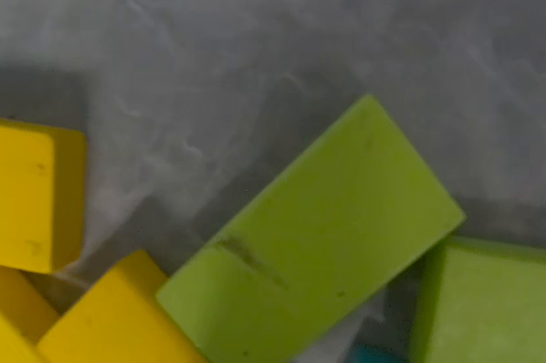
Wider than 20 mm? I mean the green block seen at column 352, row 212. Yes.
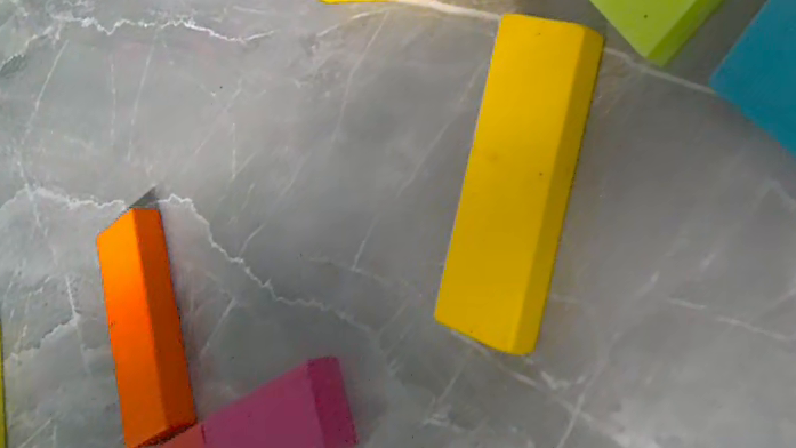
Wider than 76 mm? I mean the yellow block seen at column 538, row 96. No.
